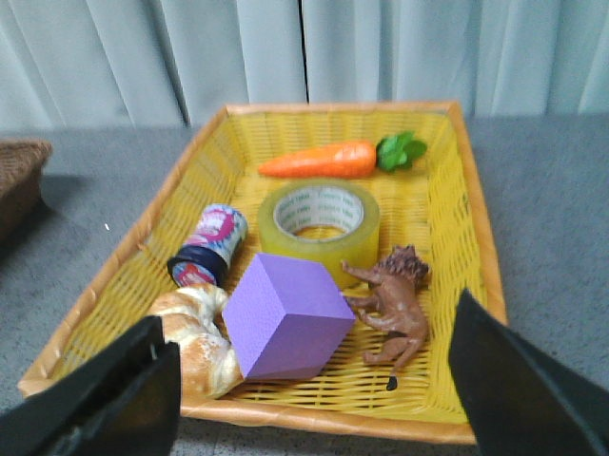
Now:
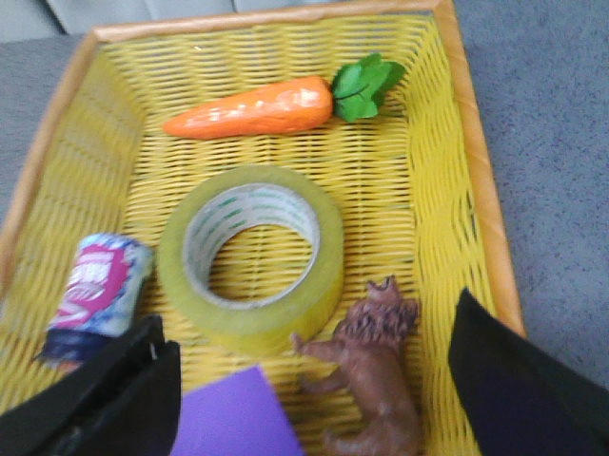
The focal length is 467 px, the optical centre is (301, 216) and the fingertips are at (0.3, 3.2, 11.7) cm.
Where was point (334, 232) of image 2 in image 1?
[374, 212]
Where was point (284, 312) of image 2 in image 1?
[338, 245]
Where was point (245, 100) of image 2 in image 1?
[317, 152]
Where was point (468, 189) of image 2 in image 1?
[464, 192]
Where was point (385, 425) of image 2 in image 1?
[402, 314]
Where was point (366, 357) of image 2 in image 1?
[391, 278]
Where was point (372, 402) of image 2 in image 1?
[394, 301]
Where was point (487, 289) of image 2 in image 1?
[474, 237]
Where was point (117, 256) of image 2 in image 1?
[228, 217]
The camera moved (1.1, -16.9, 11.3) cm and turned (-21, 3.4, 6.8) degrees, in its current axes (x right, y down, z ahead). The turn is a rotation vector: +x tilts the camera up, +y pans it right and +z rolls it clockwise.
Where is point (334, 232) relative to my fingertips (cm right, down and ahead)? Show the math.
Same point in image 1: (374, 212)
Lens distortion: small
Without the rotation = (374, 212) rotated by (21, -3.4, -6.8) degrees = (338, 25)
Disparity in y = 25 - 232 = -207 px
Pixels from centre = 25 - 216 = -191 px
Depth = (focal length * move down - pixels from centre * move ahead) / disparity = (467 * (-16.9) - (-191) * 11.3) / (-207) = (-7892.3 - (-2158.3)) / (-207) = -5734 / (-207) = 27.7 cm
Right of the camera = (x - centre x) * depth / focal length = (334 - 301) * 27.7 / 467 = 2.0 cm
Down from the camera = (y - centre y) * depth / focal length = (232 - 216) * 27.7 / 467 = 0.9 cm
From the fingertips = (right, down, depth) - fingertips = (2.0, 0.9, 27.7) - (0.3, 3.2, 11.7) = (1.7, -2.3, 16.0) cm
Is that point where the fingertips would close? no
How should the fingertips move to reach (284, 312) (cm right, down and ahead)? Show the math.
Same point in image 1: (338, 245)
Lens distortion: small
Without the rotation = (338, 245) rotated by (21, -3.4, -6.8) degrees = (304, 67)
Disparity in y = 67 - 312 = -245 px
Pixels from centre = 67 - 216 = -149 px
Depth = (focal length * move down - pixels from centre * move ahead) / disparity = (467 * (-16.9) - (-149) * 11.3) / (-245) = (-7892.3 - (-1683.7)) / (-245) = -6208.6 / (-245) = 25.3 cm
Right of the camera = (x - centre x) * depth / focal length = (284 - 301) * 25.3 / 467 = -0.9 cm
Down from the camera = (y - centre y) * depth / focal length = (312 - 216) * 25.3 / 467 = 5.2 cm
From the fingertips = (right, down, depth) - fingertips = (-0.9, 5.2, 25.3) - (0.3, 3.2, 11.7) = (-1.2, 2.0, 13.6) cm
Is that point where the fingertips would close? no
